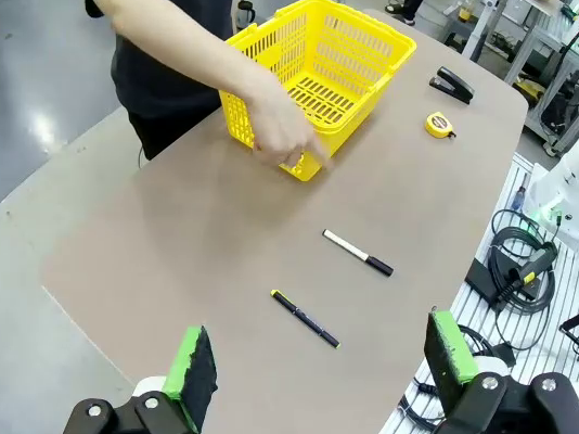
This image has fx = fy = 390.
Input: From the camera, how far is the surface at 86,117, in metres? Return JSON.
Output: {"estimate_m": 1.910}
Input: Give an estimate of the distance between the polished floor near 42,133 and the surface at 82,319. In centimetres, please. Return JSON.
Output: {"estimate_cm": 173.7}
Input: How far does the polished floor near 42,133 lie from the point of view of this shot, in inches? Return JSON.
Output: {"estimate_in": 71.4}
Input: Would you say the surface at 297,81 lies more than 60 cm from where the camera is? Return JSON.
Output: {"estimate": true}
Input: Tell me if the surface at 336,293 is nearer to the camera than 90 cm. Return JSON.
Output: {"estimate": true}
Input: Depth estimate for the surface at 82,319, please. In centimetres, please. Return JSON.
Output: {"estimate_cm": 54.3}
